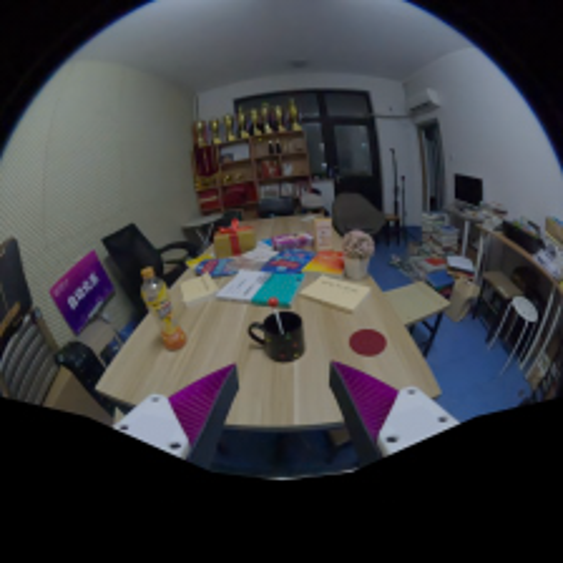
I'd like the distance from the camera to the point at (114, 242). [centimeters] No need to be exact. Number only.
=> 127
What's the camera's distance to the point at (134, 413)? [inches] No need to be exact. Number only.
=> 3
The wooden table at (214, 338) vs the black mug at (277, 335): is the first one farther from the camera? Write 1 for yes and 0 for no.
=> 1
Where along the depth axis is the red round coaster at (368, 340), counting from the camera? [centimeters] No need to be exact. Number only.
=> 48
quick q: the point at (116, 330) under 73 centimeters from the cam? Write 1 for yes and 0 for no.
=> 0
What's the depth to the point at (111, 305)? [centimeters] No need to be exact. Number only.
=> 143
